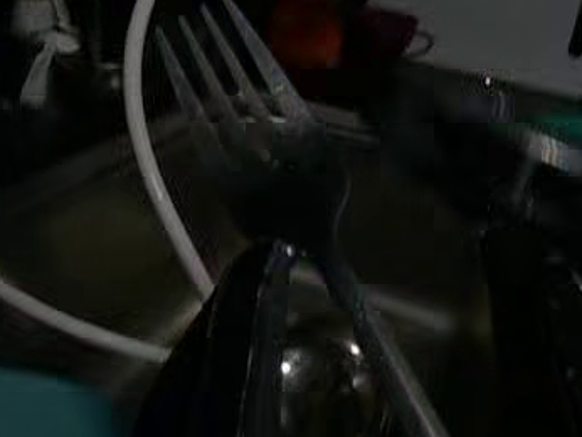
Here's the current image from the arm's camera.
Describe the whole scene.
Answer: The photo is dark and somewhat blurry, with a fork in the middle, its tines pointing toward the upper left. A dark, shiny gripper-like shape is below it, and pale curved lines run along the left side. Behind are dim reddish objects at the top and a teal patch in the lower left corner.
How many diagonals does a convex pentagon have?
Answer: A convex pentagon has five diagonals.
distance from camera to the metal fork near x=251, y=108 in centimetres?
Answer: 14.3 cm
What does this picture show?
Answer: A metal fork is held up close to the camera in a dim, cluttered scene that looks like a kitchen sink area.
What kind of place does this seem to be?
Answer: What looks like a dim kitchen sink area
